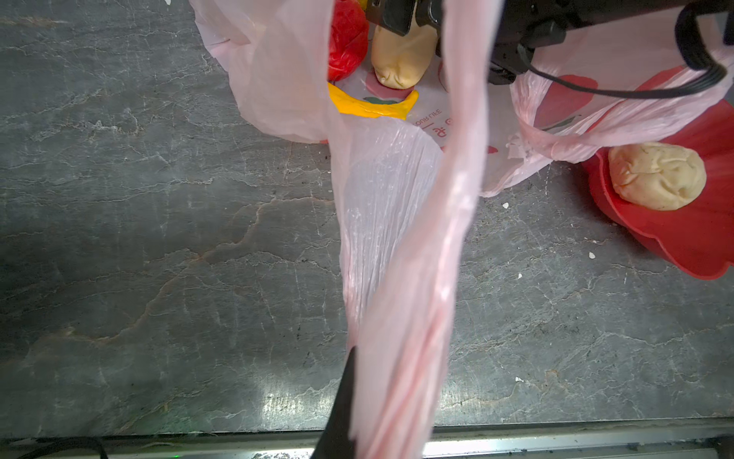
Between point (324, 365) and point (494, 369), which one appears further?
point (494, 369)

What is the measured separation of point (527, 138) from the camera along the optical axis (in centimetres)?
21.9

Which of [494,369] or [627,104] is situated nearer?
[627,104]

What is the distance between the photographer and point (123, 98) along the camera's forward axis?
9.63 inches

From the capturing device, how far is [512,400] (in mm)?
238

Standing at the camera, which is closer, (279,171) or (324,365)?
(324,365)

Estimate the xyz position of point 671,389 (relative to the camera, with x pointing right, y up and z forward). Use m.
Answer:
(0.317, -0.168, 0.268)

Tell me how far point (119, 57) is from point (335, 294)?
0.305m

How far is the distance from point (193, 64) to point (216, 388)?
28.7 centimetres

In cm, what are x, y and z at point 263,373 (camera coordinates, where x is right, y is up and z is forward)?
(-8.4, -11.9, 21.0)

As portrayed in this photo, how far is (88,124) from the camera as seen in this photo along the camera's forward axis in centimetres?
23.4

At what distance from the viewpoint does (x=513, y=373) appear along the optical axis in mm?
244

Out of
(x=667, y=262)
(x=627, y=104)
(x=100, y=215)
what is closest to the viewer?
(x=627, y=104)

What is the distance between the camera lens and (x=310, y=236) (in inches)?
9.56

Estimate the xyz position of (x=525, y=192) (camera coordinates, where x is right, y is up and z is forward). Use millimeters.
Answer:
(184, 27, 296)

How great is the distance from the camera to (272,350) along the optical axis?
21.5 centimetres

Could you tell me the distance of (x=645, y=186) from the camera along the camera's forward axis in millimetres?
276

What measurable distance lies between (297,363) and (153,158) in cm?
21.6

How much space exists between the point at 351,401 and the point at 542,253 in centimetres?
29.1

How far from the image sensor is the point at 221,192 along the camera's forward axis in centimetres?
23.9

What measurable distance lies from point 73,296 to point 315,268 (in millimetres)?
187

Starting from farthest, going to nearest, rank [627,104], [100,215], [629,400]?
[629,400] → [100,215] → [627,104]

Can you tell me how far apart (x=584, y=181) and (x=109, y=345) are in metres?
0.498
